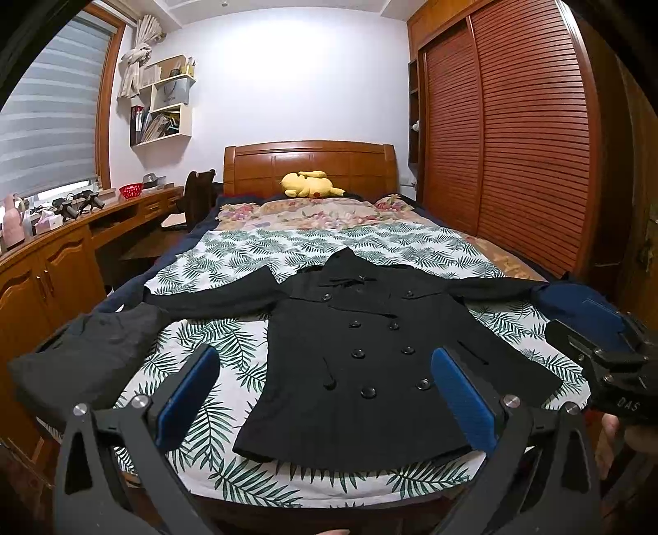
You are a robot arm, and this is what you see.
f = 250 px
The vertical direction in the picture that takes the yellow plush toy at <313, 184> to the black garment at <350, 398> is down.
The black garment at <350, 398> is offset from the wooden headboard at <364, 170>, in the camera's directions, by 27.7cm left, 103.9cm down and 165.3cm back.
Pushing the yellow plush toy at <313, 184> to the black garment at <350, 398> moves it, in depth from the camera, closer
